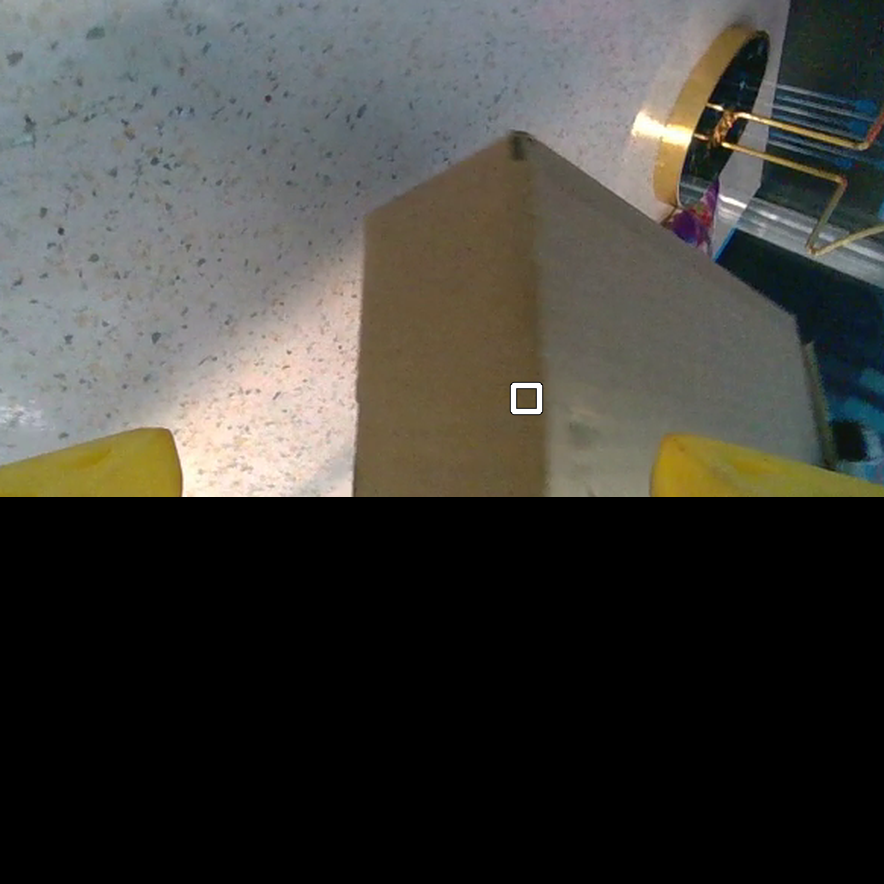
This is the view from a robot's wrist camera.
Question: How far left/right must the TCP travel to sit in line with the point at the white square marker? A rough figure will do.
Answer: 22 millimetres right

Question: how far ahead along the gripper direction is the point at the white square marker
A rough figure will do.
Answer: about 22 millimetres

